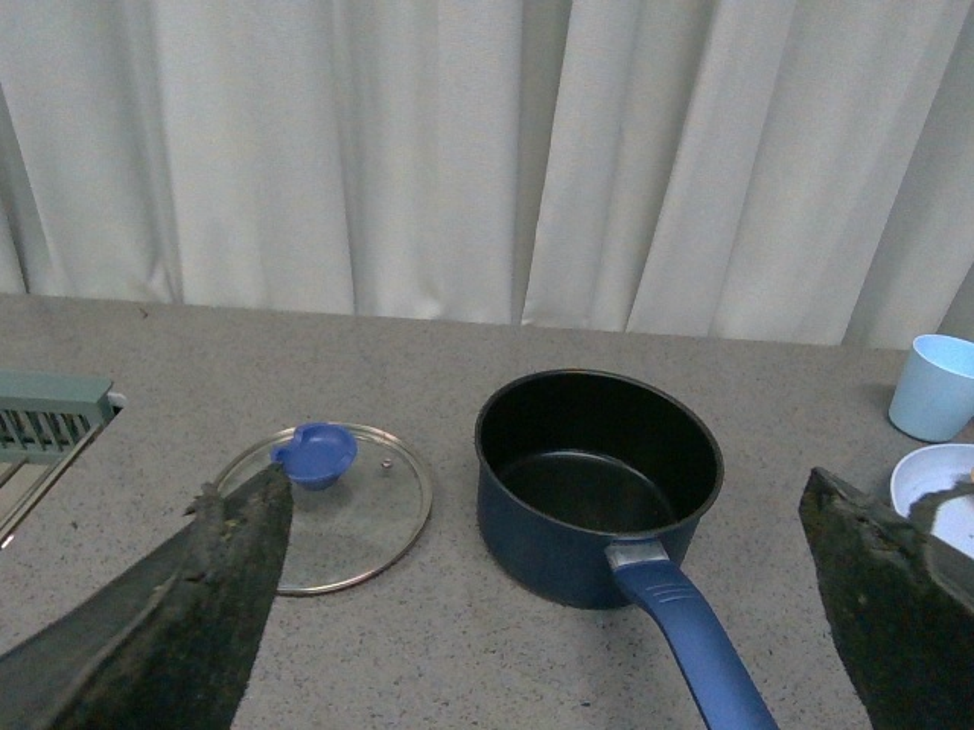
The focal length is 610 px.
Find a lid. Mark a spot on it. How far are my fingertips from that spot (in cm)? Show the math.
Where the fingertips would meet: at (540, 502), depth: about 10.2 cm
Lid: at (356, 525), depth: about 45.2 cm
Ahead = object depth - fingertip depth = 45.2 - 10.2 = 35.0 cm
Right of the fingertips: about -10.6 cm
Down from the fingertips: about 9.1 cm
Total distance = sqrt(ahead^2 + right^2 + down^2) = sqrt(35.0^2 + (-10.6)^2 + 9.1^2) = 37.7 cm
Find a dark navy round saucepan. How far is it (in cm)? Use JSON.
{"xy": [603, 472], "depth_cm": 50.6}
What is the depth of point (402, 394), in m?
0.592
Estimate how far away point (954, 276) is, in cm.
67.1
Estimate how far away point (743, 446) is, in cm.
55.9
